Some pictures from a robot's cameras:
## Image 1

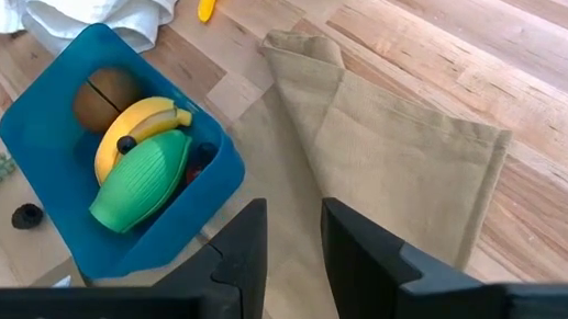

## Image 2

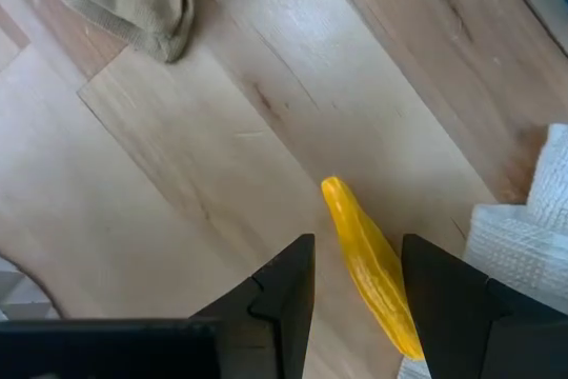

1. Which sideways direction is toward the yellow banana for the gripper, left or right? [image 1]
left
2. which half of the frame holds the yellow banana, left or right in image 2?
right
